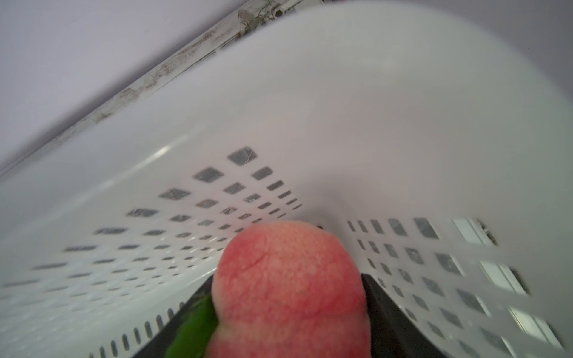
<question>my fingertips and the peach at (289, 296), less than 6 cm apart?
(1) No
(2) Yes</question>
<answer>(2)</answer>
